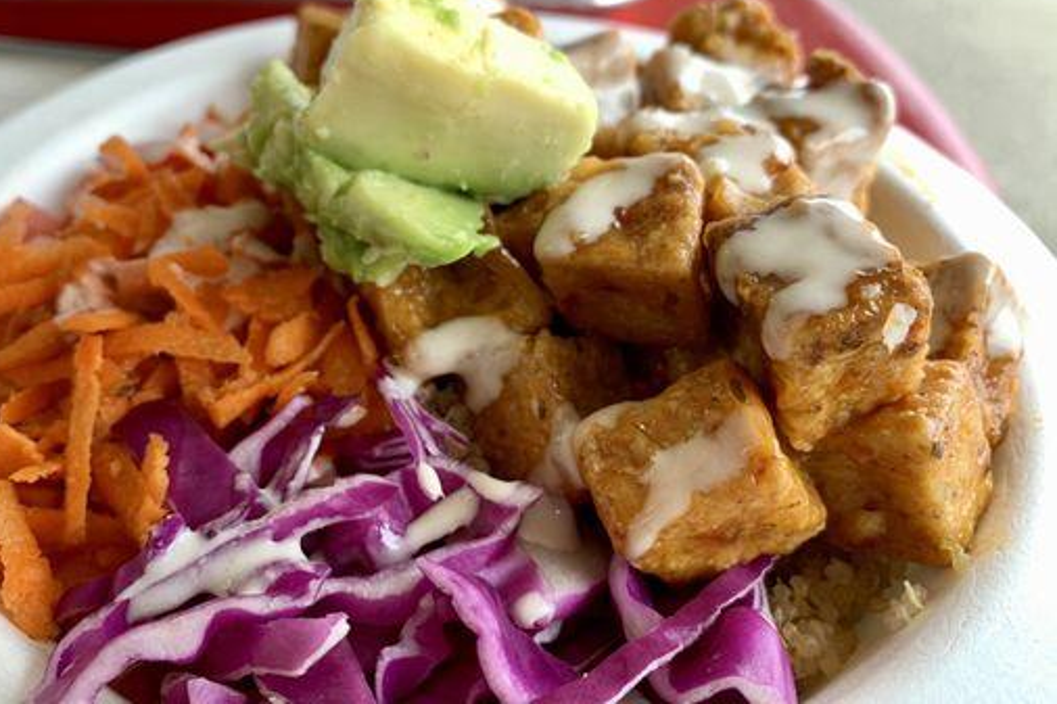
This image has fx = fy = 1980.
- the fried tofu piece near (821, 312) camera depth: 27 centimetres
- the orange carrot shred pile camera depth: 31 centimetres
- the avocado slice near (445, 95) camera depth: 30 centimetres
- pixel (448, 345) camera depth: 30 centimetres
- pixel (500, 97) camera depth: 30 centimetres
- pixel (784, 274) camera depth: 28 centimetres
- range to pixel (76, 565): 29 centimetres
